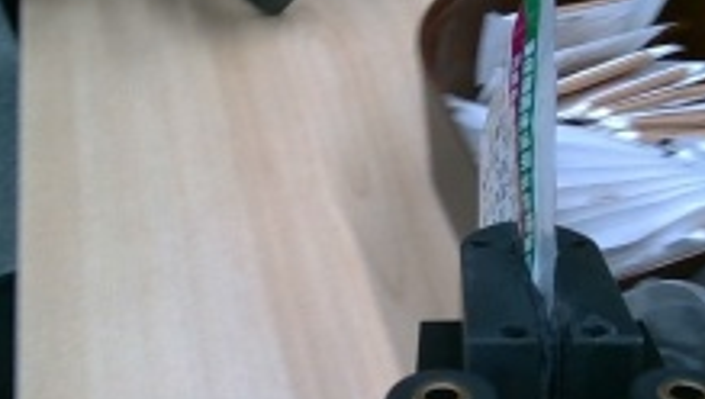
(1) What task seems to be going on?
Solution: Picking up or sorting packets
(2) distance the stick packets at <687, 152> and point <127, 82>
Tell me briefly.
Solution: Best guess: 240 millimeters.
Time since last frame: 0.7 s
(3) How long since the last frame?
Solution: It has been 0.7 s since the last frame.
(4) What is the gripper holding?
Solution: A thin packet with green and pink-red edging
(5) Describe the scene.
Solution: A black gripper holds a thin, upright packet with green and pink-red edging above a light wood-grain surface. To the right is a brown container filled with many white and tan packets. A dark object is partly visible at the top edge.
